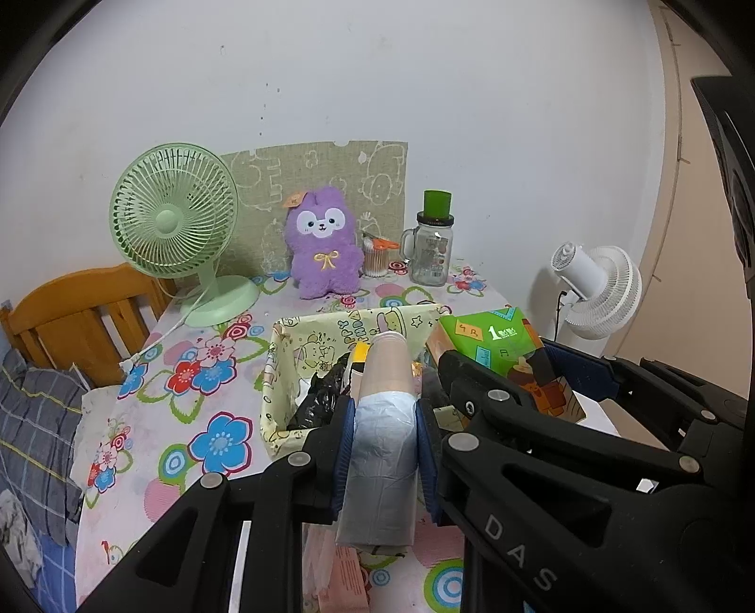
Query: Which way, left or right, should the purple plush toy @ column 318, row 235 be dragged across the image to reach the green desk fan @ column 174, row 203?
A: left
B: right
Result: A
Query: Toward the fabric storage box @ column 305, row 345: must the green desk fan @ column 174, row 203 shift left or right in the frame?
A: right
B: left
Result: A
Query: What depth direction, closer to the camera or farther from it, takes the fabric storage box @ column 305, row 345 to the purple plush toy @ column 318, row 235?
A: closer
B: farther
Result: B
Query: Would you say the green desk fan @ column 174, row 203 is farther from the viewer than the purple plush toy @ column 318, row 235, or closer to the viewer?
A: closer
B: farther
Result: A
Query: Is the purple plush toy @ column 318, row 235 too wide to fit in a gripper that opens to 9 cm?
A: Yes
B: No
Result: A
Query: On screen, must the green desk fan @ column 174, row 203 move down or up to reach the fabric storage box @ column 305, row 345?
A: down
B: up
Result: A
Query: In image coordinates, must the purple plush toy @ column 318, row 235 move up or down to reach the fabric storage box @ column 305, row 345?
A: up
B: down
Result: B
